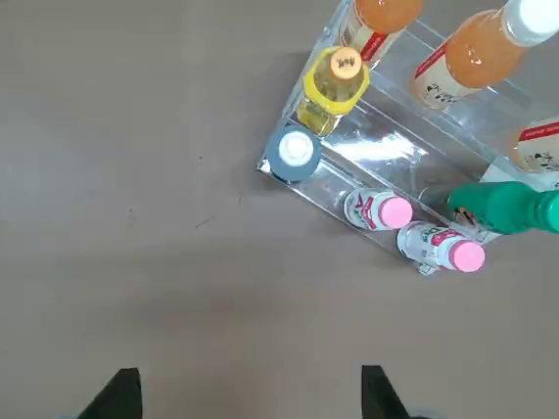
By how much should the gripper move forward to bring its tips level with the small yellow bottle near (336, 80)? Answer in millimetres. about 216 millimetres
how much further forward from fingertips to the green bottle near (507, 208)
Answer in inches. about 11.3 inches
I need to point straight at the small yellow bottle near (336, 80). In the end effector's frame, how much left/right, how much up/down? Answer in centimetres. 6.4 centimetres to the right, 17.5 centimetres up
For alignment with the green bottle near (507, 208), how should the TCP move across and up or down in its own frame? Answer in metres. 0.275 metres to the right, 0.055 metres up
